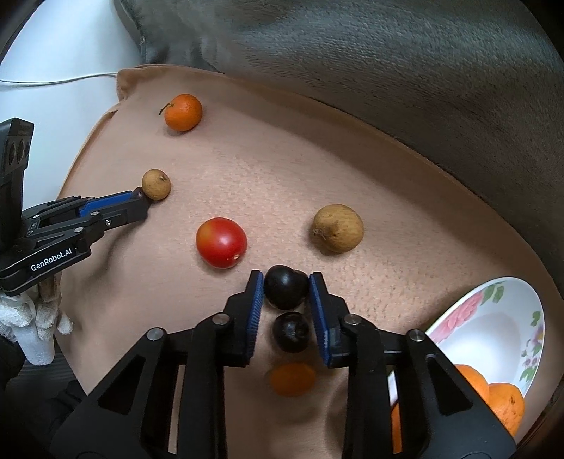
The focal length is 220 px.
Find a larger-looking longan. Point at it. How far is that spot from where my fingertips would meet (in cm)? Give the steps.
Where the fingertips would meet: at (286, 284), depth ≈ 12.9 cm
Larger-looking longan: at (338, 228), depth ≈ 11.3 cm
Forward = object depth - fingertip depth = 11.3 - 12.9 = -1.6 cm
Right of the fingertips ≈ 2.7 cm
Down from the fingertips ≈ -3.4 cm
Total distance = sqrt(forward^2 + right^2 + down^2) = sqrt((-1.6)^2 + 2.7^2 + (-3.4)^2) = 4.6 cm
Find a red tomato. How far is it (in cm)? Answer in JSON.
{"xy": [221, 243], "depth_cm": 12.1}
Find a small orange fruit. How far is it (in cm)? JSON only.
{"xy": [293, 380], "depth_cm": 10.2}
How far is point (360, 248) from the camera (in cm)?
12.8
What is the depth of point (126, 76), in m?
0.186
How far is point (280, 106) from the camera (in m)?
0.160
